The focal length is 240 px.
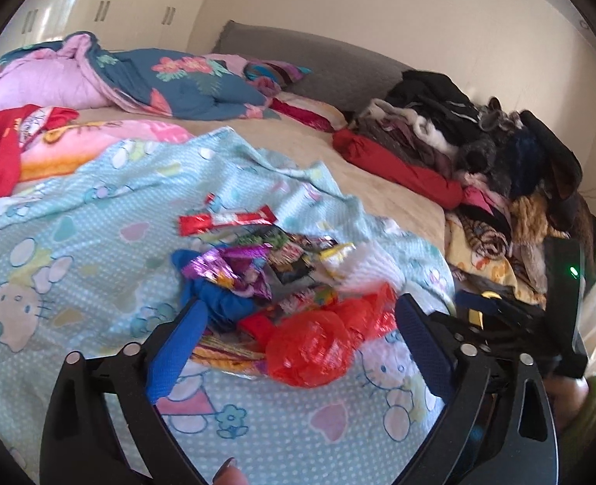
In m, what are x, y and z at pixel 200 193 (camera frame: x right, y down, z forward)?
(-0.130, -0.064, 0.297)

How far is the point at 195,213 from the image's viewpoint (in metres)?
0.26

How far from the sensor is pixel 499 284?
27.45 inches

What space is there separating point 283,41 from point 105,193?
181.5 centimetres

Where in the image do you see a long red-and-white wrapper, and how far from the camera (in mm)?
(228, 222), 248 mm

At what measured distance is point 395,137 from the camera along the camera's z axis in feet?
2.62

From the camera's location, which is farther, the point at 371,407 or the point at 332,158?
the point at 332,158

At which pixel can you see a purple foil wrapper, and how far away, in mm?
(228, 268), 165 mm

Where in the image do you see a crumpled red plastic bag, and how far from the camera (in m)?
(313, 346), 0.124 m

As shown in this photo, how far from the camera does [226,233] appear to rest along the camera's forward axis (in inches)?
9.78

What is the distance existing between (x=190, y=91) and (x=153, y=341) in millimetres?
779

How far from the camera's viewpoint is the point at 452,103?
2.540ft

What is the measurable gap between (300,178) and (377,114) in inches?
25.18

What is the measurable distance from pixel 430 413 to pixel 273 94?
4.346 ft

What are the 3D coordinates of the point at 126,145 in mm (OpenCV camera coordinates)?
(-257, -143, 269)

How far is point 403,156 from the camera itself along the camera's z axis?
78.7 cm

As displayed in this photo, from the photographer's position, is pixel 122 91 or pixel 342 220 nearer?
pixel 342 220

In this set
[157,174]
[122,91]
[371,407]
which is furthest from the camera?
[122,91]

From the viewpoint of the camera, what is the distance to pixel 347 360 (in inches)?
5.26

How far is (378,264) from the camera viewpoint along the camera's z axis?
0.20m
